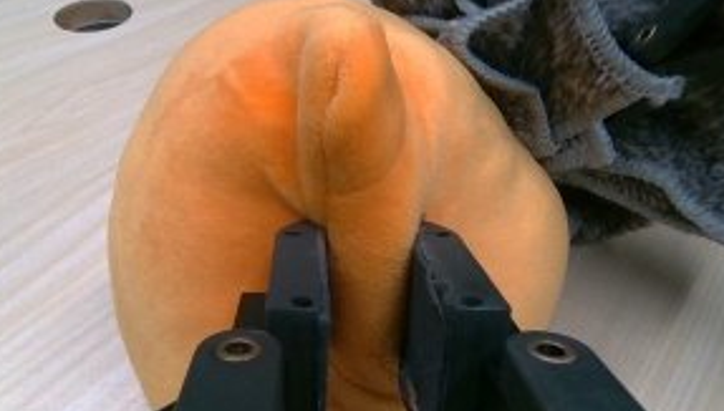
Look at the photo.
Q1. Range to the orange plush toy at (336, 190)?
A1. approximately 95mm

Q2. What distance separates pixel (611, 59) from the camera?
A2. approximately 141mm

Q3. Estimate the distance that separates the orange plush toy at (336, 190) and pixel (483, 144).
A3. approximately 36mm

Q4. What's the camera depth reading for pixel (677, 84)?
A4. approximately 140mm

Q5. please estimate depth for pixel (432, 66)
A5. approximately 122mm

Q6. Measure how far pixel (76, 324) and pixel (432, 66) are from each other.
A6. approximately 153mm

